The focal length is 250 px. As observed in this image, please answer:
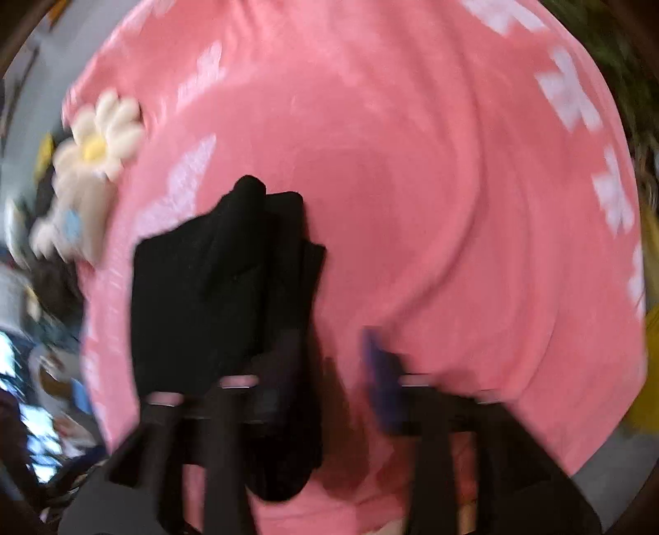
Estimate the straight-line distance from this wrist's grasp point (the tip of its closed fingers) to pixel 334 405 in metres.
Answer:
0.07

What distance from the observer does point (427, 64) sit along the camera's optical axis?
0.674 ft

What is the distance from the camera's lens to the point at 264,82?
338 millimetres

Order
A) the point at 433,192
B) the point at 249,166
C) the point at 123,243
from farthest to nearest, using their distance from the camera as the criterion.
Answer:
the point at 123,243, the point at 249,166, the point at 433,192

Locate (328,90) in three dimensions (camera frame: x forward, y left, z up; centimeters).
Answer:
(27.2, 0.0, 23.1)

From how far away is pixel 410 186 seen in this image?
19.7 centimetres

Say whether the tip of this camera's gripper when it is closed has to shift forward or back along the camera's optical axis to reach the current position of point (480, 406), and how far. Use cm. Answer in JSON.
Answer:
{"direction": "back", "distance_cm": 6.9}

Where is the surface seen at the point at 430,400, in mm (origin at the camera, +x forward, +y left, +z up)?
(66, -31, -41)

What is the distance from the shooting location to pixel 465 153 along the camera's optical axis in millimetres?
195

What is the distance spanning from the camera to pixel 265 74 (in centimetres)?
35.4

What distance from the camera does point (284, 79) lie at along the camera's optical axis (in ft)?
1.05

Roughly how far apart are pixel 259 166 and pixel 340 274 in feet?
0.52

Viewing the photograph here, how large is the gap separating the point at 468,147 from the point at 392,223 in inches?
4.61

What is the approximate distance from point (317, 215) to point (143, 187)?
41.3 centimetres

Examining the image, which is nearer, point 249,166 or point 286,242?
point 286,242

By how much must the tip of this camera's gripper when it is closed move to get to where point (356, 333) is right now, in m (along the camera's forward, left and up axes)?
(0.038, -0.018, -0.008)

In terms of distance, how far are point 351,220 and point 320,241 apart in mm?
30

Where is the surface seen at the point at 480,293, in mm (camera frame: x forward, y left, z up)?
(159, -110, -19)

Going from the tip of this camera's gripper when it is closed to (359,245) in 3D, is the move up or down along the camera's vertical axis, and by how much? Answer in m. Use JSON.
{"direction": "up", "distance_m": 0.053}

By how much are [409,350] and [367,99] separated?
26.6cm

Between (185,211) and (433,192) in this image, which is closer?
(433,192)

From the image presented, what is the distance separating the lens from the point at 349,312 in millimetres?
173

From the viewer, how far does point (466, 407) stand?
0.202 ft

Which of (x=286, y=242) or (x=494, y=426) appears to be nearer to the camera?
(x=494, y=426)

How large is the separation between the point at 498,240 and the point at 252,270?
0.641 feet

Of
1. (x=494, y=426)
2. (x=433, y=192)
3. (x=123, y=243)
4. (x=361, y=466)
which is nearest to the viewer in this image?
(x=494, y=426)

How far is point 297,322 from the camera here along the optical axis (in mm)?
173
